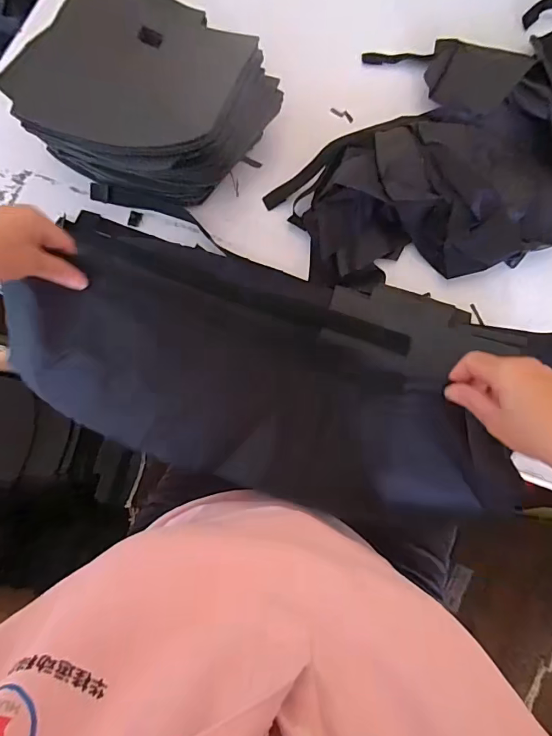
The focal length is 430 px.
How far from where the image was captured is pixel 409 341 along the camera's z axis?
48.5 centimetres

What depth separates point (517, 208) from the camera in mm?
498

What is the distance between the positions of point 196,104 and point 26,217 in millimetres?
246

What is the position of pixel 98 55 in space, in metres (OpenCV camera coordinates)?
(-0.196, -0.345, 0.464)

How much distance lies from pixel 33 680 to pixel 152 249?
1.414ft

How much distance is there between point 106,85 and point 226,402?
1.240 ft

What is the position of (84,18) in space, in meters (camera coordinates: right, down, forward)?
(-0.207, -0.379, 0.456)

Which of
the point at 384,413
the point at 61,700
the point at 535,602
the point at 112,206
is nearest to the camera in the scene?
the point at 61,700

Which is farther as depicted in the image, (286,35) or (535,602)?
(535,602)

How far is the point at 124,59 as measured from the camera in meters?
0.47

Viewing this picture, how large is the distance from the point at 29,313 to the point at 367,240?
0.38 metres

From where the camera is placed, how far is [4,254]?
13.87 inches

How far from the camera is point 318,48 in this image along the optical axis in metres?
0.57

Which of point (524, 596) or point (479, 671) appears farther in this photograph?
point (524, 596)

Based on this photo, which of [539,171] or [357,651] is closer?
[357,651]

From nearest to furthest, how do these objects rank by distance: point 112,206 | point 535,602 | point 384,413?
point 384,413 → point 112,206 → point 535,602

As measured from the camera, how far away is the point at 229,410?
0.44 metres

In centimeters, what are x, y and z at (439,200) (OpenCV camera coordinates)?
(19.5, -19.9, 49.6)

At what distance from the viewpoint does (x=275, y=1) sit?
585 mm

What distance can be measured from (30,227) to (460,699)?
44.4 cm

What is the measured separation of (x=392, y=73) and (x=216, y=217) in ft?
1.05

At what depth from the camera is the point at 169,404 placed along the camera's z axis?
0.44 m

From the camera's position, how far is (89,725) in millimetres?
188
